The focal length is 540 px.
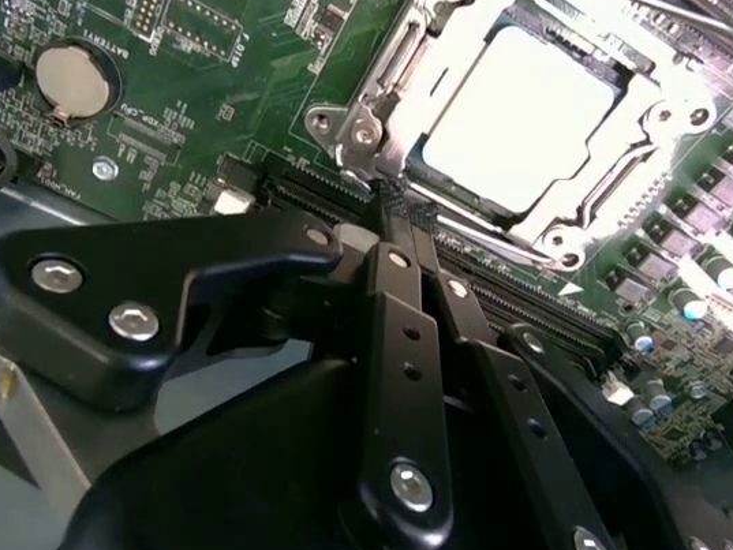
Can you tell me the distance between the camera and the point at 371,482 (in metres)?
0.062

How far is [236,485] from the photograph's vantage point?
6.3 cm

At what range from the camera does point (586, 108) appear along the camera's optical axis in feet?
0.484

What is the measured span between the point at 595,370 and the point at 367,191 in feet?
0.349

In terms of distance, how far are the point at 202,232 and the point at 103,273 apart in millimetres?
23

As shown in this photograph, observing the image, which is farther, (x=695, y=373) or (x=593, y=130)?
(x=695, y=373)

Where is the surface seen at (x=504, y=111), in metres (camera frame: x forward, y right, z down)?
(0.147, 0.038, -0.045)

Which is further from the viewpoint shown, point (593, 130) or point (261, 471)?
point (593, 130)

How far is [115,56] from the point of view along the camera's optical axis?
0.485 ft

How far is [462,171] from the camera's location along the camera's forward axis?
0.515 feet

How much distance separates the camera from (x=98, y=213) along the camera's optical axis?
175 mm

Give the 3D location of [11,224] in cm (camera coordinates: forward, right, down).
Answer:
(15.6, -10.5, -1.5)

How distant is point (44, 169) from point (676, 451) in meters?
0.266

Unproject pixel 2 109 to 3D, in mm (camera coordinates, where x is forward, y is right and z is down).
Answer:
(156, -109, -49)

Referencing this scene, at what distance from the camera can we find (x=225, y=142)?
0.161 m

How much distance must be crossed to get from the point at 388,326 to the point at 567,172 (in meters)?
0.095

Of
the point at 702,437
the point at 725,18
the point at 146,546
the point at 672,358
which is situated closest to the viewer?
the point at 146,546

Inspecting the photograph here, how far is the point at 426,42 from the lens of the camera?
5.51 inches

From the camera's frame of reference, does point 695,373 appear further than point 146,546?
Yes

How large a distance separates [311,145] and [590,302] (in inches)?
4.37

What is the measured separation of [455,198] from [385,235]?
0.144ft

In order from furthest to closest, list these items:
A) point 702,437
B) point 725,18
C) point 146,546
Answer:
point 702,437, point 725,18, point 146,546

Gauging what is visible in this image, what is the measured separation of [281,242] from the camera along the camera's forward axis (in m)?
0.104
